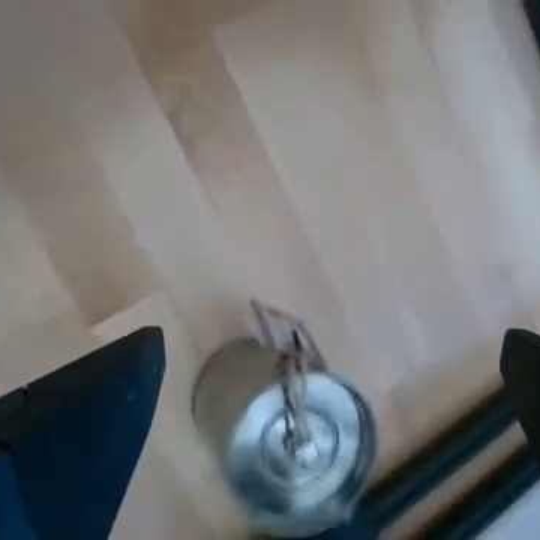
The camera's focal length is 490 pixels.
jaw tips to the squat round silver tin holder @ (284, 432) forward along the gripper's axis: 8.5 cm
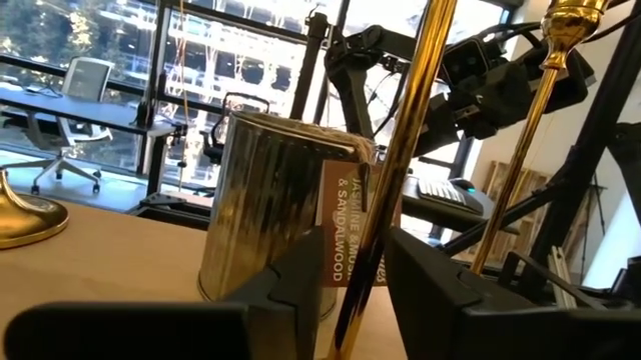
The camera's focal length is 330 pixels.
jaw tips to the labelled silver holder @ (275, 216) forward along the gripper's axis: 2.5 cm
